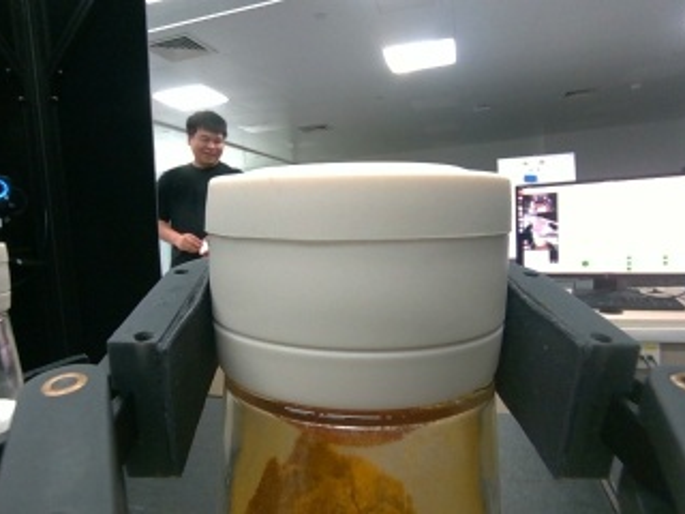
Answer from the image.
Is point (46,208) nearer than 3 ft to the camera or not? (yes/no) No.
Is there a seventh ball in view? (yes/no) No.
Locate a monitor and estimate the distance from the camera (feet). (617,225), 5.2 ft
